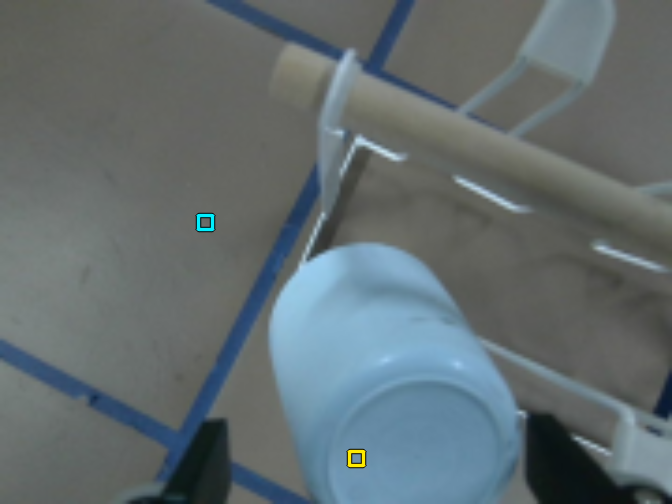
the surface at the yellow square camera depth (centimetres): 11.7
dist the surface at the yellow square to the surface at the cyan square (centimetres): 19.5
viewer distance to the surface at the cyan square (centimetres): 28.1
